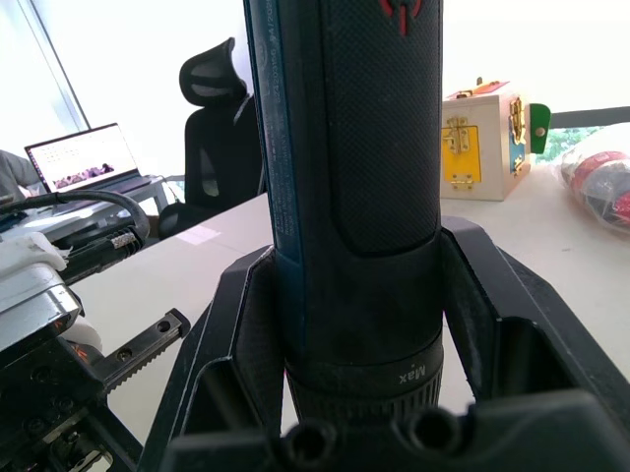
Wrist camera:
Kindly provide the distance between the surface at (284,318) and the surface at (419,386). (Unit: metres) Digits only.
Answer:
0.034
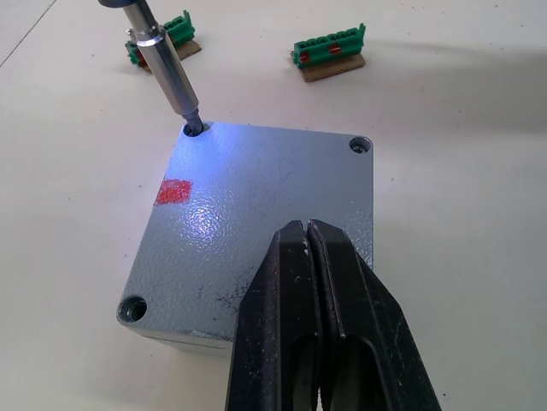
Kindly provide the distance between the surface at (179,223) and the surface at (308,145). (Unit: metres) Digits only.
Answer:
0.052
